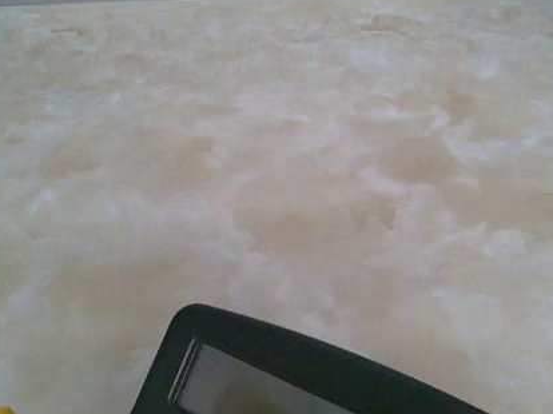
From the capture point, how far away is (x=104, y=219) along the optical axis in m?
0.233

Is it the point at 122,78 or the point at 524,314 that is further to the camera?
the point at 122,78

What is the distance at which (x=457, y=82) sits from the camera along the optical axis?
307mm

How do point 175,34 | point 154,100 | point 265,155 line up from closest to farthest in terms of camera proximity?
1. point 265,155
2. point 154,100
3. point 175,34

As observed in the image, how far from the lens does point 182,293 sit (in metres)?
0.203

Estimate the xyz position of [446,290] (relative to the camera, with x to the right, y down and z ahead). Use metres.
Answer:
(0.065, 0.032, 0.200)

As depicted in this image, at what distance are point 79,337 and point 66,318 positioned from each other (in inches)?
0.44

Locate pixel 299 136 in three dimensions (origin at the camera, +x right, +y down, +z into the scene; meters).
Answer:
(0.012, -0.036, 0.274)

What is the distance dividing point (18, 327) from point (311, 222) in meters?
0.124

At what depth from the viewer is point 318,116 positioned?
0.936ft

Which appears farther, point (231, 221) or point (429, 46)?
point (429, 46)

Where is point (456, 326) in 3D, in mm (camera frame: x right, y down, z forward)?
(65, 43, 188)

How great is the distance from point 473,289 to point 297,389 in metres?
0.100

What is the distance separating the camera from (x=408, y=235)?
0.221 meters

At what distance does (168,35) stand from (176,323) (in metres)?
0.265

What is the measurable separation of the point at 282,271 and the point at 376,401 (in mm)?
90

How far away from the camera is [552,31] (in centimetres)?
34.9

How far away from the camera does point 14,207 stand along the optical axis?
24.1 centimetres

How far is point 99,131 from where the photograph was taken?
11.09 inches

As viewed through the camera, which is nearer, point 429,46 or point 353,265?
point 353,265

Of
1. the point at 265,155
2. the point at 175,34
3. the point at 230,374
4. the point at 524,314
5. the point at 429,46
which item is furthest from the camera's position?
the point at 175,34

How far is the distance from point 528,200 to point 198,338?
0.168 meters

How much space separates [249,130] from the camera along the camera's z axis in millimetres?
279
